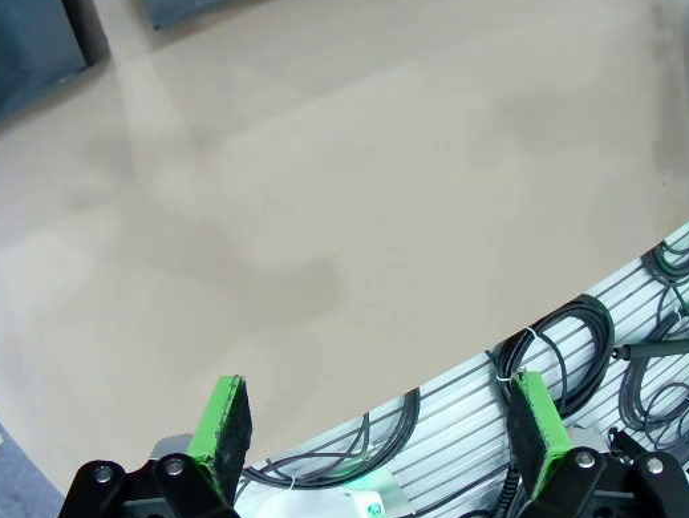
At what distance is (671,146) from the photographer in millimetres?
348

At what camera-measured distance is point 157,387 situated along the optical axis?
32.3 cm

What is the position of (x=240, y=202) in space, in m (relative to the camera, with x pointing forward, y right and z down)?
(0.299, -0.066, -0.036)

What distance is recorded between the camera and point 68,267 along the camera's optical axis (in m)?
0.288

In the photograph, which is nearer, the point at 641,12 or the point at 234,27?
the point at 234,27

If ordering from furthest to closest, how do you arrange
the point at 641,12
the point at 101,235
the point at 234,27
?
the point at 641,12
the point at 101,235
the point at 234,27

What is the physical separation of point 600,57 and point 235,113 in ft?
0.908

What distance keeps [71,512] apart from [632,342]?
27.18 inches

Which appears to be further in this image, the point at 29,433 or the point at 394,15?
the point at 29,433

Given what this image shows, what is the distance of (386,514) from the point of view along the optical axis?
0.548 m

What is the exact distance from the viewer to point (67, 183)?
0.273 m

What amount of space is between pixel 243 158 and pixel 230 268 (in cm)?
7.2

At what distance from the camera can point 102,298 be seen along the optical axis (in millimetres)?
298

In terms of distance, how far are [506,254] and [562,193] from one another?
0.066 m

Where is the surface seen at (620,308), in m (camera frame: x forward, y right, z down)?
(0.565, 0.368, 0.068)

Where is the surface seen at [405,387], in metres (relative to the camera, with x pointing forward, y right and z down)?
(0.360, 0.047, 0.099)

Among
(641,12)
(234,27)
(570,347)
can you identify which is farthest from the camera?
(570,347)

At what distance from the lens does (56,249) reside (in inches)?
11.14

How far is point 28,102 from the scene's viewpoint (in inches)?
7.95

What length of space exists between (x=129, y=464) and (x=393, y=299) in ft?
0.821

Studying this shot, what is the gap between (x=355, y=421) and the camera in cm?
52.1

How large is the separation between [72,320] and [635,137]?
1.500 ft

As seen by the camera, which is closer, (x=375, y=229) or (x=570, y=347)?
(x=375, y=229)
